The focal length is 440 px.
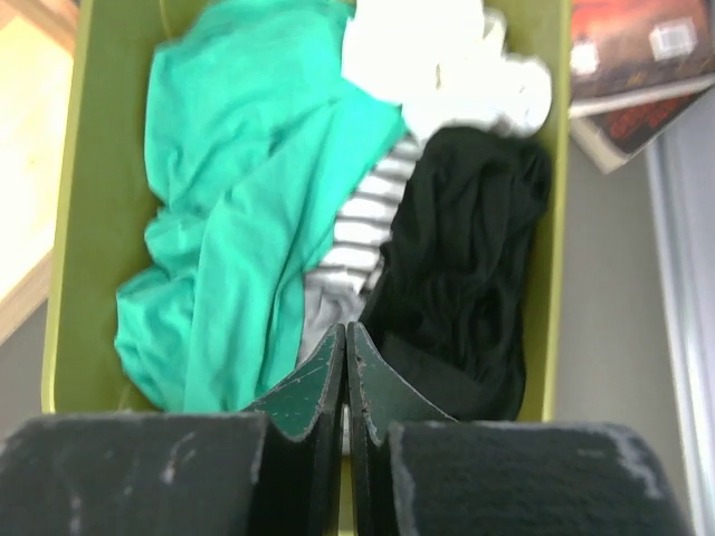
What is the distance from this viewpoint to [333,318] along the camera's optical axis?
1.022 ft

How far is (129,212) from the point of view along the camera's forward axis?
29.2 centimetres

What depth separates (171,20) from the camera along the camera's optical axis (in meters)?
0.316

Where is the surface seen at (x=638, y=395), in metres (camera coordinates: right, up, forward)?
(0.252, -0.112, 0.389)

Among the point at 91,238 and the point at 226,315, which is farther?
the point at 226,315

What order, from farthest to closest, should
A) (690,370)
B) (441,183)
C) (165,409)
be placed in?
(690,370) → (165,409) → (441,183)

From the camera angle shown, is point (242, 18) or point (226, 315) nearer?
point (226, 315)

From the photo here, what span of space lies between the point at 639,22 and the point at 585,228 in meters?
0.170

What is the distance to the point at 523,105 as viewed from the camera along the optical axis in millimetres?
252

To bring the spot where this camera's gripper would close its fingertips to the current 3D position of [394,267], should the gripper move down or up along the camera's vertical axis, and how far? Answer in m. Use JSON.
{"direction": "up", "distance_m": 0.023}

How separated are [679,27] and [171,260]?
0.436 m

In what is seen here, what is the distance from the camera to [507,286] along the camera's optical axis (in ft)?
0.807

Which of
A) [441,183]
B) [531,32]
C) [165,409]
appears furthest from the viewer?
[165,409]

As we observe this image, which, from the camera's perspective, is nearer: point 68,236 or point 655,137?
point 68,236

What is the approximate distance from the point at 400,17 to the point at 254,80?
109 mm

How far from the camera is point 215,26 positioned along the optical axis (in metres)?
0.327

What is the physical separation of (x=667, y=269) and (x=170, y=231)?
42.3 cm

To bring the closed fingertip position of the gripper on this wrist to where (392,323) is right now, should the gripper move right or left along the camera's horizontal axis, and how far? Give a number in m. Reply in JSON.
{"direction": "right", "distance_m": 0.025}

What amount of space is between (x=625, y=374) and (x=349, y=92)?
0.341 metres

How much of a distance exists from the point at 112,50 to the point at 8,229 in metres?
0.250

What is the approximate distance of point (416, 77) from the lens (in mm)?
293

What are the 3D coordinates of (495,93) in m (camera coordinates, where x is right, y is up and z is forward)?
(0.084, 0.108, 0.263)

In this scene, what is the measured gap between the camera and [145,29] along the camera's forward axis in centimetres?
29.4

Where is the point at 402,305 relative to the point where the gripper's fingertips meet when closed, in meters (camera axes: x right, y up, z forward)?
(0.031, 0.000, 0.114)

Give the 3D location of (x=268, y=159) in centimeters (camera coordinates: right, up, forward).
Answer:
(-6.0, 7.7, 29.8)

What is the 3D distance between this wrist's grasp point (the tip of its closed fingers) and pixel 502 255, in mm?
127

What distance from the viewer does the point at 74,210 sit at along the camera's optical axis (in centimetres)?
24.7
